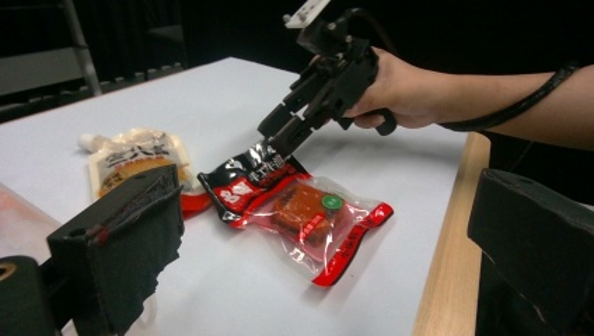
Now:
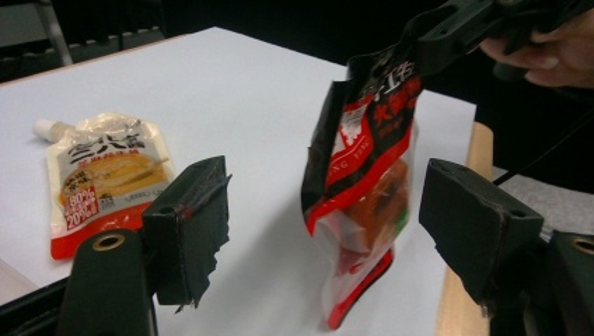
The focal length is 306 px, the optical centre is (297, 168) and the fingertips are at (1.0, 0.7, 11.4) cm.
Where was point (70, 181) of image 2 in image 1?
[108, 180]
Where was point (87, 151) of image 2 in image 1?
[121, 158]
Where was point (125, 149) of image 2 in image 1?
[152, 155]
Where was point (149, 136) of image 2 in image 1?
[172, 146]
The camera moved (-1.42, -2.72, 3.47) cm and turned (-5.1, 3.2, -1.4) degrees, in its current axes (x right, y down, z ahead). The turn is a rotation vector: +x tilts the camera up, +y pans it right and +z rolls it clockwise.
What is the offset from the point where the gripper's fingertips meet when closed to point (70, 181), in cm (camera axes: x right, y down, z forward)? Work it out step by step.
In image 1: (108, 180)
Lens distortion: small
Without the rotation = (108, 180) rotated by (5.1, -3.2, 1.4) degrees = (83, 148)
Parallax in y = 148 - 181 = -33 px
Pixels from centre = 148 - 168 = -20 px
Depth = (focal length * move down - pixels from centre * move ahead) / parallax = (306 * (-2.72) - (-20) * 3.47) / (-33) = (-832.32 - (-69.4)) / (-33) = -762.92 / (-33) = 23.1 cm
Right of the camera ~ -17.3 cm
Down from the camera ~ 1.0 cm
Offset = (right, down, depth) - fingertips = (-17.3, 1.0, 23.1) - (1.0, 0.7, 11.4) = (-18.3, 0.3, 11.7) cm
Would closing now pinch that exact spot? no
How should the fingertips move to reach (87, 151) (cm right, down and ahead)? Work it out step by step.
In image 1: (121, 158)
Lens distortion: small
Without the rotation = (121, 158) rotated by (5.1, -3.2, 1.4) degrees = (97, 125)
Parallax in y = 125 - 151 = -26 px
Pixels from centre = 125 - 168 = -43 px
Depth = (focal length * move down - pixels from centre * move ahead) / parallax = (306 * (-2.72) - (-43) * 3.47) / (-26) = (-832.32 - (-149.21)) / (-26) = -683.11 / (-26) = 26.3 cm
Right of the camera ~ -18.3 cm
Down from the camera ~ -1.5 cm
Offset = (right, down, depth) - fingertips = (-18.3, -1.5, 26.3) - (1.0, 0.7, 11.4) = (-19.3, -2.2, 14.9) cm
Would closing now pinch that exact spot? no
